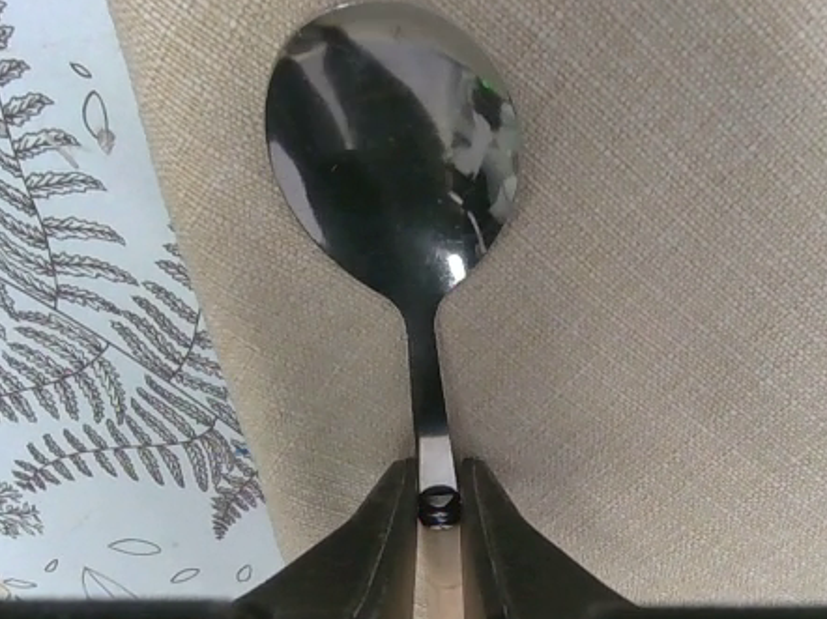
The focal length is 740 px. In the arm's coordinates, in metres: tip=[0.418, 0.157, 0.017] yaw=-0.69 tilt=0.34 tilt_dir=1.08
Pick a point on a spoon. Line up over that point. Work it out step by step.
Spoon: at (393, 131)
Spot straight below the gripper: (439, 476)
Offset right in the image ≈ -0.006 m
Offset up in the image ≈ 0.069 m
Image right, in the arm's axes = (cos(yaw), sin(yaw)) = (cos(-0.69), sin(-0.69)) = (0.771, -0.637)
Image up, in the arm's axes = (-sin(yaw), cos(yaw)) = (0.637, 0.771)
Move = offset right · image right + offset up · image up = -0.006 · (0.771, -0.637) + 0.069 · (0.637, 0.771) = (0.039, 0.057) m
New position = tip + move = (0.418, 0.157) + (0.039, 0.057) = (0.457, 0.214) m
Distance to move = √(0.039² + 0.057²) = 0.069 m
Lined up before moving (within 0.02 m)? 0.069 ≥ 0.02, so no
